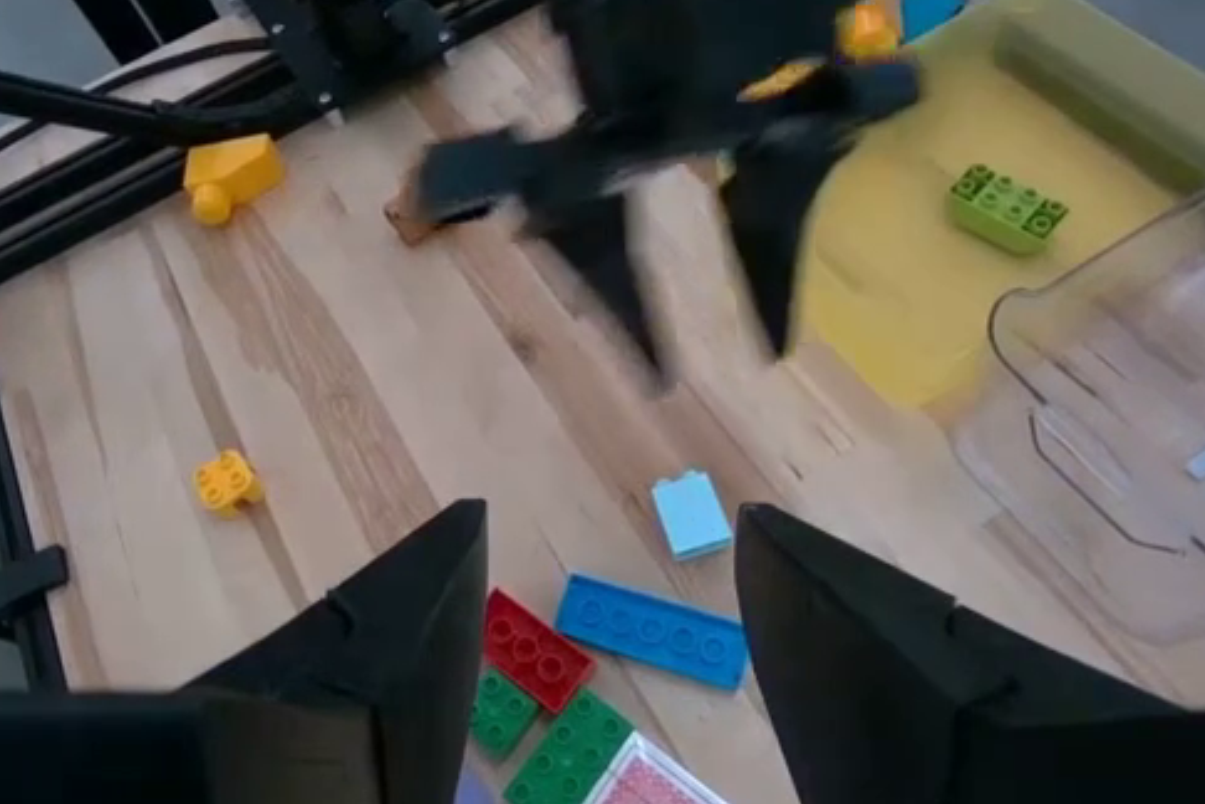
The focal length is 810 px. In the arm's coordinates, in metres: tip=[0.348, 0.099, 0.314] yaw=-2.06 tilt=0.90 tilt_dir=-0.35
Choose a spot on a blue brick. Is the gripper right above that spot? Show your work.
Blue brick: at (628, 624)
Going straight down, the gripper lands at: (677, 762)
Error right in the image: about -0.019 m
Error up in the image: about 0.066 m
Image right, in the arm's axes = (cos(yaw), sin(yaw)) = (cos(-2.06), sin(-2.06)) = (-0.470, -0.883)
Image up, in the arm's axes = (-sin(yaw), cos(yaw)) = (0.883, -0.470)
Move = error right * image right + error up * image up = -0.019 * (-0.470, -0.883) + 0.066 * (0.883, -0.470) = (0.067, -0.014) m
Goal = tip + move = (0.348, 0.099) + (0.067, -0.014) = (0.415, 0.085) m
Distance to move = sqrt(0.067^2 + (-0.014)^2) = 0.068 m
Lined up (within 0.02 m)? 0.068 >= 0.02, so no
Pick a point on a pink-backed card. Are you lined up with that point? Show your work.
Pink-backed card: at (663, 797)
Going straight down, the gripper lands at: (677, 762)
Error right in the image: about -0.007 m
Error up in the image: about -0.014 m
Image right, in the arm's axes = (cos(yaw), sin(yaw)) = (cos(-2.06), sin(-2.06)) = (-0.470, -0.883)
Image up, in the arm's axes = (-sin(yaw), cos(yaw)) = (0.883, -0.470)
Move = error right * image right + error up * image up = -0.007 * (-0.470, -0.883) + (-0.014) * (0.883, -0.470) = (-0.009, 0.013) m
Goal = tip + move = (0.348, 0.099) + (-0.009, 0.013) = (0.339, 0.112) m
Distance to move = sqrt((-0.009)^2 + 0.013^2) = 0.016 m
Lined up (within 0.02 m)? 0.016 < 0.02, so yes
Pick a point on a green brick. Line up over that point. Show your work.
Green brick: at (551, 785)
Going straight down, the gripper lands at: (677, 762)
Error right in the image: about -0.059 m
Error up in the image: about -0.008 m
Image right, in the arm's axes = (cos(yaw), sin(yaw)) = (cos(-2.06), sin(-2.06)) = (-0.470, -0.883)
Image up, in the arm's axes = (-sin(yaw), cos(yaw)) = (0.883, -0.470)
Move = error right * image right + error up * image up = -0.059 * (-0.470, -0.883) + (-0.008) * (0.883, -0.470) = (0.021, 0.056) m
Goal = tip + move = (0.348, 0.099) + (0.021, 0.056) = (0.369, 0.155) m
Distance to move = sqrt(0.021^2 + 0.056^2) = 0.060 m
Lined up to begin with (within 0.02 m)? 0.060 >= 0.02, so no
